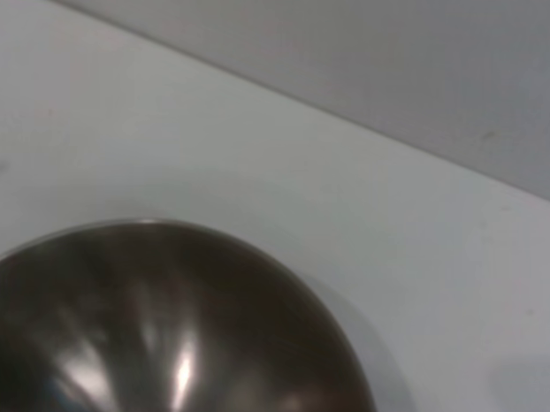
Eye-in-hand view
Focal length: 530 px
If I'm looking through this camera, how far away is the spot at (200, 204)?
Approx. 14.6 in
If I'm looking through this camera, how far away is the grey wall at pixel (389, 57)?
Approx. 14.7 in
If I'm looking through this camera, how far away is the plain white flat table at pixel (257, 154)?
Approx. 15.9 in
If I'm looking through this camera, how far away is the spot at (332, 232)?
Approx. 14.5 in
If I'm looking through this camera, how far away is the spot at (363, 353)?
Approx. 12.5 in
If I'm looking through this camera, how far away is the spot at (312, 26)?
Approx. 15.1 in
